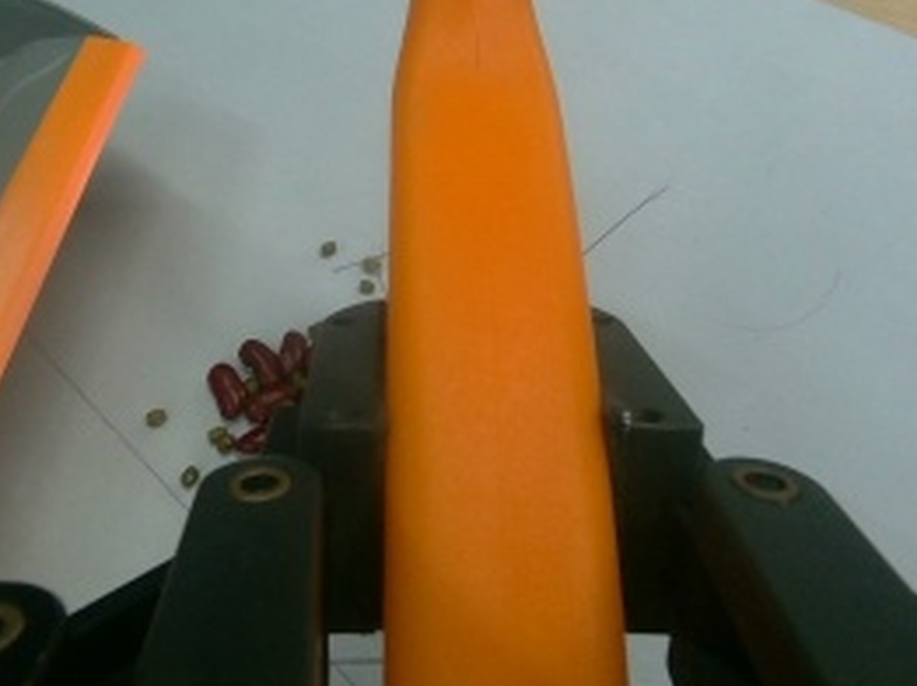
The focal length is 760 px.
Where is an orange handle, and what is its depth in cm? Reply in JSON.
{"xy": [505, 649], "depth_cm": 6.8}
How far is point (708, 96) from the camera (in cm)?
26.6
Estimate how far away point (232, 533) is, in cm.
6.5
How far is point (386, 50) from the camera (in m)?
0.288
